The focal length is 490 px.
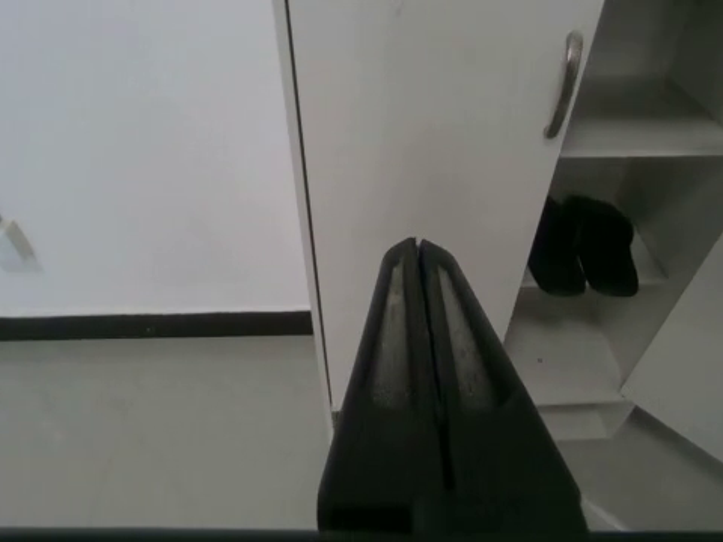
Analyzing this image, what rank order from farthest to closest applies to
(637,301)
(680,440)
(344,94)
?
(680,440)
(637,301)
(344,94)

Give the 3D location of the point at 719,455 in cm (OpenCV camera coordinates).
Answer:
(58.7, 30.3, 78.0)

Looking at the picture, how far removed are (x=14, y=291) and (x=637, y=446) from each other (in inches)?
53.09

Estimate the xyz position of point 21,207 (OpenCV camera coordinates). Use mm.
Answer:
(-626, -118, 923)

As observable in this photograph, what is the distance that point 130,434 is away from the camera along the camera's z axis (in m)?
1.010

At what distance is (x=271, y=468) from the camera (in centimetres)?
96.0

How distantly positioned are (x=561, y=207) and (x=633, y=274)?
0.174 m

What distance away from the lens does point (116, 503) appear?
0.919m

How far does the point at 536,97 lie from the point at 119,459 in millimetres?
979

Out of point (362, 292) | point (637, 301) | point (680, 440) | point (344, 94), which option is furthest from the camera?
point (680, 440)

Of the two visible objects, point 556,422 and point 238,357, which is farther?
point 238,357

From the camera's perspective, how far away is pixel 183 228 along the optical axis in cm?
96.3

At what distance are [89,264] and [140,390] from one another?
0.290 metres

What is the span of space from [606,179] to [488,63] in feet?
1.903

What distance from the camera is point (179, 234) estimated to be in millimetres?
971

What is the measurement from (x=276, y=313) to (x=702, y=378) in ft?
2.696

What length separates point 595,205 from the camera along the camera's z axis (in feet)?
2.770

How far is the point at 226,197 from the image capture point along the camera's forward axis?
3.006 feet

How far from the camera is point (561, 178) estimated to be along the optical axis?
0.892m

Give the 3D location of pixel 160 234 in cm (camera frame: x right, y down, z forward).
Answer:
(-39.1, -7.2, 97.0)

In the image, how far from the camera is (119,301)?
1097mm

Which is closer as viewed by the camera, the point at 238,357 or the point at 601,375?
the point at 601,375

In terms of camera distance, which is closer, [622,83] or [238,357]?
[622,83]
